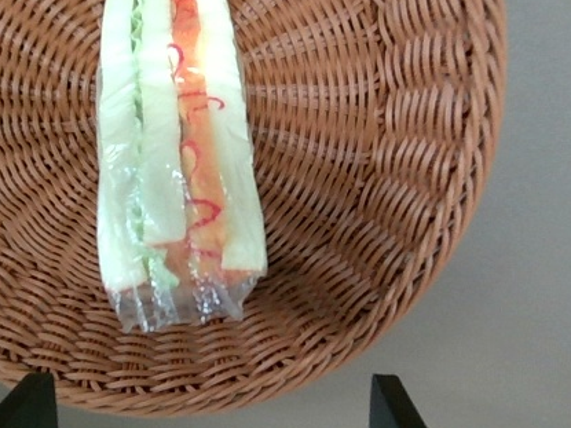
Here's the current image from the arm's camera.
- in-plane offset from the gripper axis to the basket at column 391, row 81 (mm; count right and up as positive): (75, 97)
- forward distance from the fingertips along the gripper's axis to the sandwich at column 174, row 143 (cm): 1.9
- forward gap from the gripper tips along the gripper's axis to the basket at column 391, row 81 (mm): 101
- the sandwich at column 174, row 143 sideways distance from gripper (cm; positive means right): -1.4
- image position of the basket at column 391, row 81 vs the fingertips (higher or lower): higher
